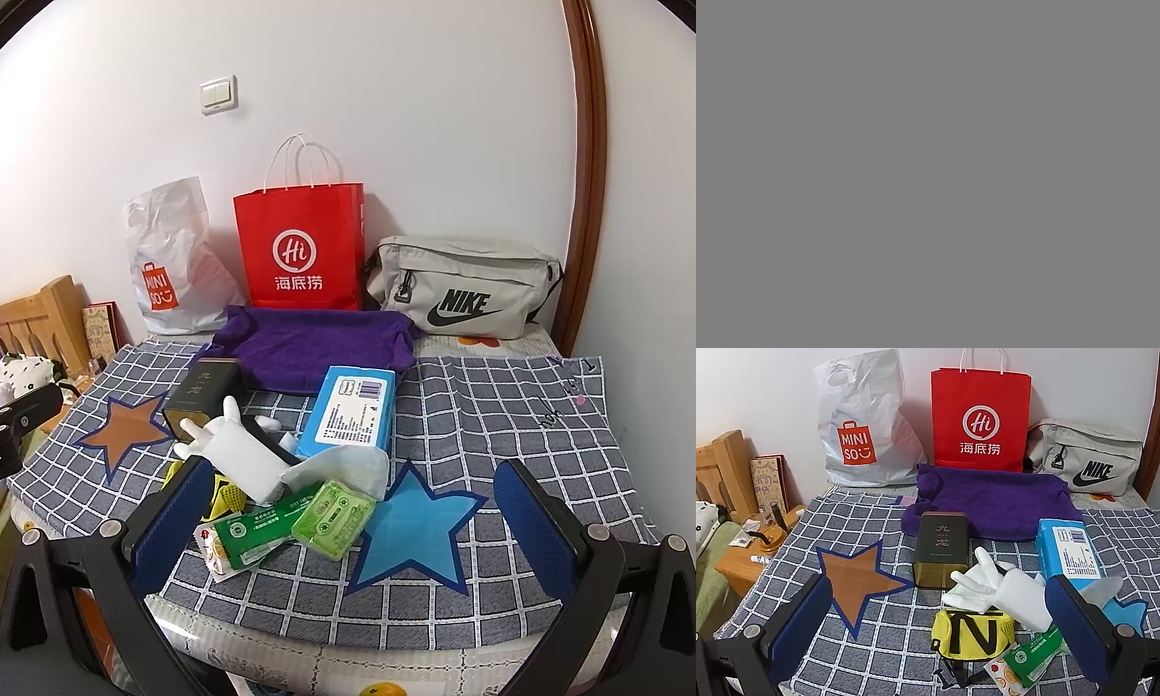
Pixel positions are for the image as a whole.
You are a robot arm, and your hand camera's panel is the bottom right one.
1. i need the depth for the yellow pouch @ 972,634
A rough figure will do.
29 centimeters
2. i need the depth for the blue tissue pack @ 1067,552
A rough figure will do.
35 centimeters
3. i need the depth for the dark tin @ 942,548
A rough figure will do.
36 centimeters
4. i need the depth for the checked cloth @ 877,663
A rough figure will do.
27 centimeters
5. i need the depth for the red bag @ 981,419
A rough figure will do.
55 centimeters
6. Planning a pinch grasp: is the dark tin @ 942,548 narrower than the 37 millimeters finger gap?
no
